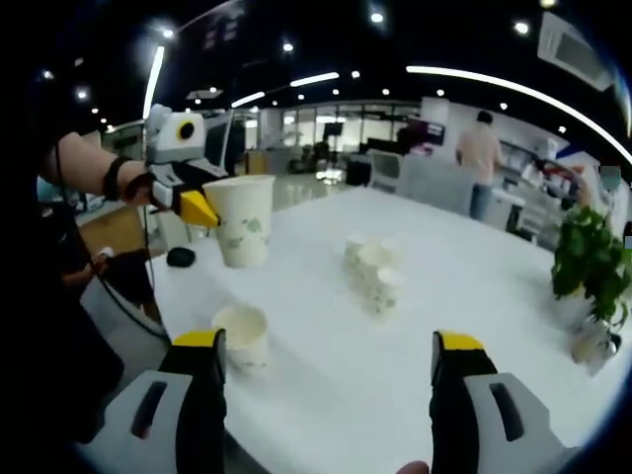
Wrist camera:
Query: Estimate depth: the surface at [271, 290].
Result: Around 16 inches.
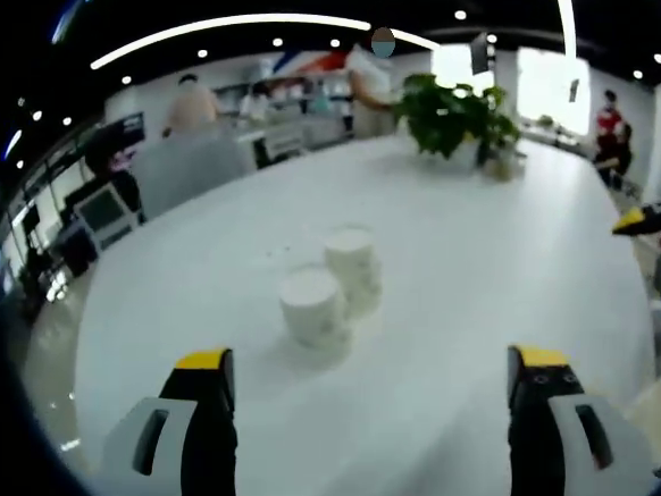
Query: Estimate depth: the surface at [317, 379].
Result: Around 8 inches.
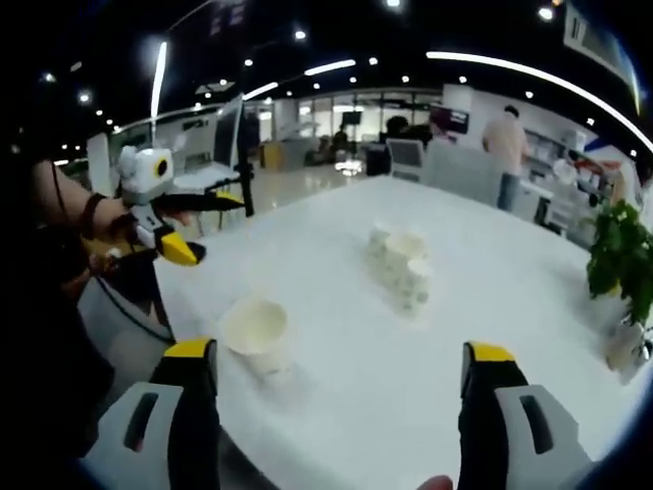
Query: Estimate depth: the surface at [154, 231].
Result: Around 7 inches.
